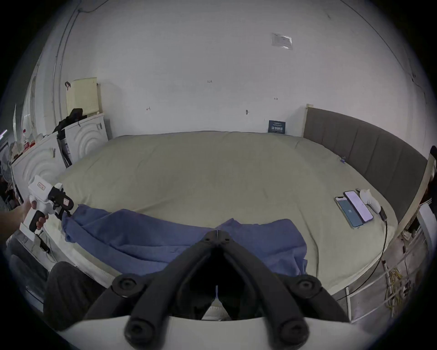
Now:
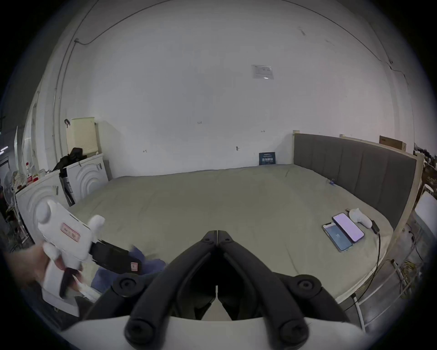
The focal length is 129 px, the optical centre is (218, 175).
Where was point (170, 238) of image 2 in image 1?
[169, 191]
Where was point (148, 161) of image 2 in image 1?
[150, 119]
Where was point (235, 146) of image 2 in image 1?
[245, 109]
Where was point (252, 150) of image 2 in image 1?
[262, 116]
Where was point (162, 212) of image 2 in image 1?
[162, 165]
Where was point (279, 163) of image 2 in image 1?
[288, 133]
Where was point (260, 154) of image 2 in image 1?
[270, 121]
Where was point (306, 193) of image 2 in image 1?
[317, 164]
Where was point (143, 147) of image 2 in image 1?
[146, 105]
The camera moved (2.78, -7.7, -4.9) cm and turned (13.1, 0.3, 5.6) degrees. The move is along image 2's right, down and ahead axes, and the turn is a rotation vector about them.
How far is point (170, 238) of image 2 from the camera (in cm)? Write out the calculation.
Same point in image 1: (169, 191)
Lens distortion: too large to triangulate
Estimated depth ≈ 42.2 cm
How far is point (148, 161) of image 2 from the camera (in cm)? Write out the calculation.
Same point in image 1: (150, 119)
Lens distortion: too large to triangulate
Estimated depth ≈ 128.7 cm
